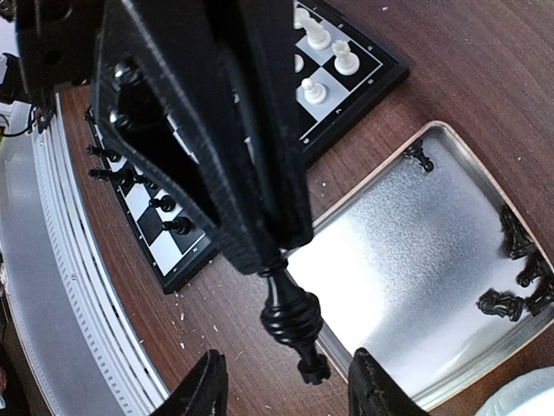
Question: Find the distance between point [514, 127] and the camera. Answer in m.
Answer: Approximately 0.161 m.

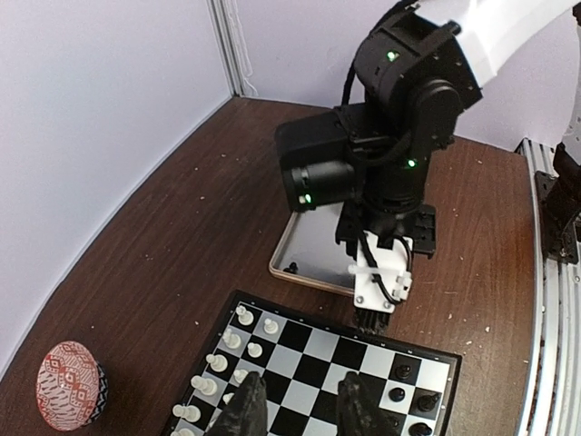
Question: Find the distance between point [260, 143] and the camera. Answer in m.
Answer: Approximately 0.584 m.

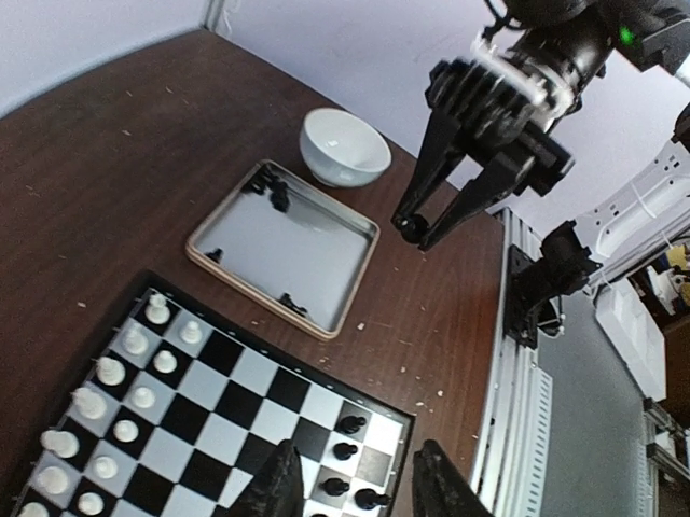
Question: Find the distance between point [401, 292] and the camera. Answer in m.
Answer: Approximately 0.429 m.

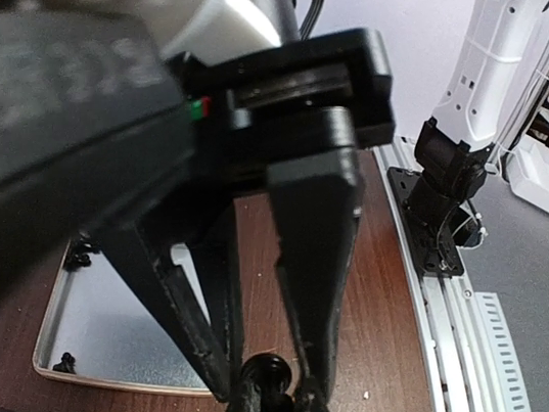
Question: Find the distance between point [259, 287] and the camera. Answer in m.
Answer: Approximately 0.336 m.

